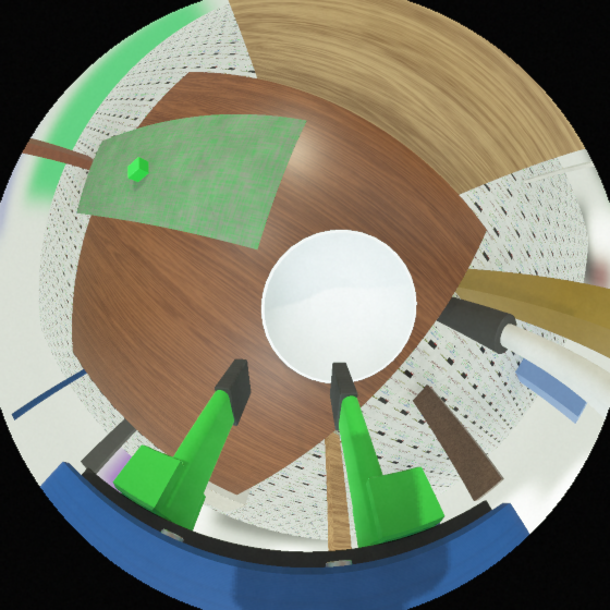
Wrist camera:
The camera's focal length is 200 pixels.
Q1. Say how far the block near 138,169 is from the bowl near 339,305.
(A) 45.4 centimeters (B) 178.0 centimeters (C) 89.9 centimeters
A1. A

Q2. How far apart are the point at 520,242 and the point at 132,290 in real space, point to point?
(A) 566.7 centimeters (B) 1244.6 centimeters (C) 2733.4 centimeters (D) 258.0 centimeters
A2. D

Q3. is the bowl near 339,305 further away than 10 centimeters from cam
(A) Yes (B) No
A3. A

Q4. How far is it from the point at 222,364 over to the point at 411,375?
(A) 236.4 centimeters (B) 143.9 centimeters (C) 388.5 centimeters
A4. B

